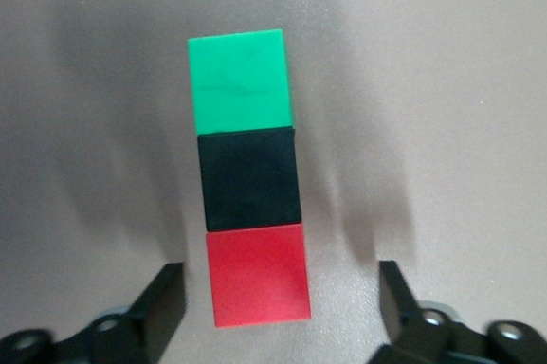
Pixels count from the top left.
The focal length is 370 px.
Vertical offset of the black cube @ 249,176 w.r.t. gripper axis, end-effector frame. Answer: 5.0 cm up
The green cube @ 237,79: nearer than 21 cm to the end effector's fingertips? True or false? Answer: true
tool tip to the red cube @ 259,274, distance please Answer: 3.8 cm
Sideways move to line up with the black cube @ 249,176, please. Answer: 0.9 cm left
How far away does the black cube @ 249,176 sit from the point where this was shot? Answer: 13.0 cm
